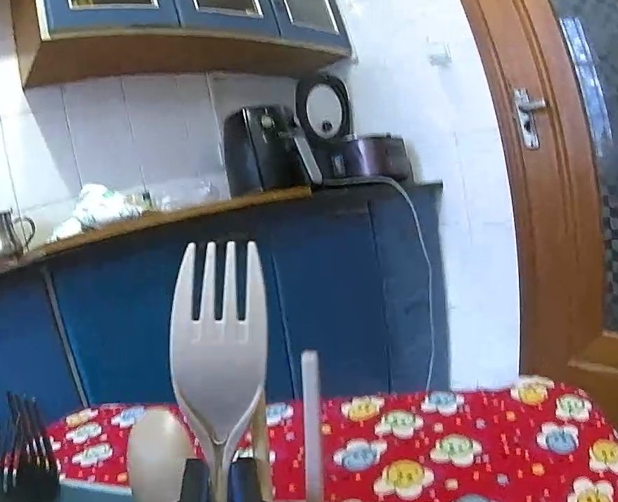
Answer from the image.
**Question:** Locate the pale spoon and estimate the distance from the camera (millimetres). Don't guess: give "none" if it isn't shown.
**Answer:** <159, 458>, 116 mm

**Question:** Give a pixel on the white plastic fork, and its distance along the optical axis in millimetres. Don't guess: give "none" if it isn't shown.
**Answer:** <219, 338>, 130 mm

